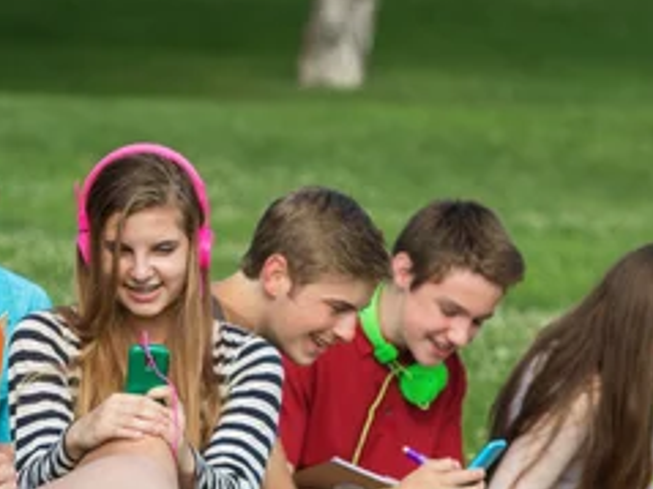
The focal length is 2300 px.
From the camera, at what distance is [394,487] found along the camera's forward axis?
685cm

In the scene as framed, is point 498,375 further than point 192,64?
No

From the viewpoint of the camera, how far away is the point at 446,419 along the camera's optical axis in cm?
800

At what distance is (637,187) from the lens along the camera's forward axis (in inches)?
920

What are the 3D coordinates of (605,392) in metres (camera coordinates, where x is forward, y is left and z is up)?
(8.03, -0.97, -0.51)

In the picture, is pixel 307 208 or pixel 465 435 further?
pixel 465 435

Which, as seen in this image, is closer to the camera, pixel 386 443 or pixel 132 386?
pixel 132 386

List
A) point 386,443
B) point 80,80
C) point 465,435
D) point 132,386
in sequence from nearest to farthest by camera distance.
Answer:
1. point 132,386
2. point 386,443
3. point 465,435
4. point 80,80

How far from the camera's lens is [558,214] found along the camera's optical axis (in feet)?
68.5

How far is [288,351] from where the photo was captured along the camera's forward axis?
22.9ft

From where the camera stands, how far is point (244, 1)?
3732 centimetres

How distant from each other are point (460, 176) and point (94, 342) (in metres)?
16.5

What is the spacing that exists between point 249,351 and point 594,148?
18288 mm

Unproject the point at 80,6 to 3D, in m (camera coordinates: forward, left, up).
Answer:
(36.41, 3.88, 3.75)

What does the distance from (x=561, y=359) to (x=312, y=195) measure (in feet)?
5.28

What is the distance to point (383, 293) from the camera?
791 centimetres

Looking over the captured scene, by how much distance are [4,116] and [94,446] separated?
1743 centimetres

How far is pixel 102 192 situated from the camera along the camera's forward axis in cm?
624

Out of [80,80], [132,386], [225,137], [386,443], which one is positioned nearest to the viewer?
[132,386]

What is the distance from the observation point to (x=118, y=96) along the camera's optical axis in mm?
27570

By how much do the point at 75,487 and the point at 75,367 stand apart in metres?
0.66

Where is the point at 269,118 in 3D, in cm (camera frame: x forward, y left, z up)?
(2468, 61, 134)

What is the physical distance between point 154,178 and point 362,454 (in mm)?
1956
